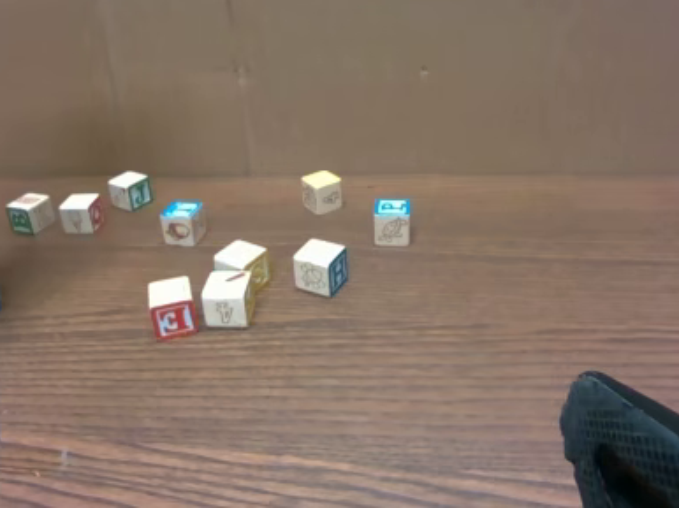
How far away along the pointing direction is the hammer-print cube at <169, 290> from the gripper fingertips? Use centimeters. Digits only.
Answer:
26.4
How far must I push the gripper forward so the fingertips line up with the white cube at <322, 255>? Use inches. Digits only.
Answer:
11.9
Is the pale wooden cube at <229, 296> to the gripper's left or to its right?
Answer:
left
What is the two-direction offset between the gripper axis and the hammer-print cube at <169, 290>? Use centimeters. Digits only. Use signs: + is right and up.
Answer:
-8.8, -16.1
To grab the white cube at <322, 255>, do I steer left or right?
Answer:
right
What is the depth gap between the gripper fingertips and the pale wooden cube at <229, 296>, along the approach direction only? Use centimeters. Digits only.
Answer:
25.7
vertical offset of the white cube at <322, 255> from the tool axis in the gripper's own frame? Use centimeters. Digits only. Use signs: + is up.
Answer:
-15.4
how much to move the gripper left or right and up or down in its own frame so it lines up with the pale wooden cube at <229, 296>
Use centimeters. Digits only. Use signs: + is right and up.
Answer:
-4.5, -16.0
